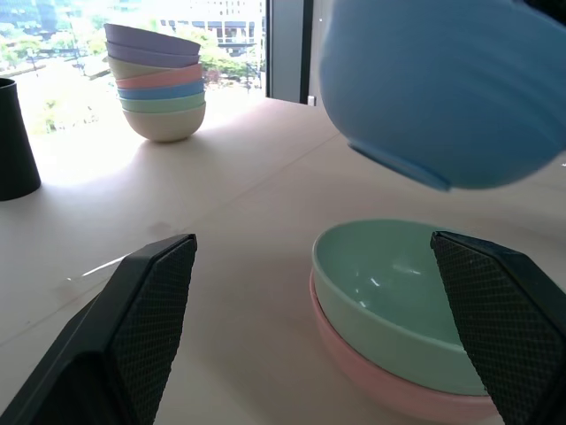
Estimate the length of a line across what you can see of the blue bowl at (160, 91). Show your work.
Physical span ≈ 12.8 cm
Endpoints: (120, 96), (203, 87)
Apparent span = √((203 - 120)² + (96 - 87)²) = 83 px
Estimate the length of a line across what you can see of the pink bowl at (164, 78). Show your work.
Physical span ≈ 12.6 cm
Endpoints: (119, 88), (201, 71)
Apparent span = √((201 - 119)² + (88 - 71)²) = 84 px
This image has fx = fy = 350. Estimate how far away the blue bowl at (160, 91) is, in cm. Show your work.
Depth = focal length · physical span / apparent span = 350 · 12.8 / 83 = 54.0 cm
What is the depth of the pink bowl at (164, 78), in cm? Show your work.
Depth = focal length · physical span / apparent span = 350 · 12.6 / 84 = 52.5 cm
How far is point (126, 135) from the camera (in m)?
0.584
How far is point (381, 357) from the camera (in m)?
0.158
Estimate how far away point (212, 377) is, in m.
0.208
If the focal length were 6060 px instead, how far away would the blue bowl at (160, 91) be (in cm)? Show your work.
Depth = focal length · physical span / apparent span = 6060 · 12.8 / 83 = 934.6 cm
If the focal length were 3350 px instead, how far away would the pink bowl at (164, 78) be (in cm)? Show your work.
Depth = focal length · physical span / apparent span = 3350 · 12.6 / 84 = 502.5 cm
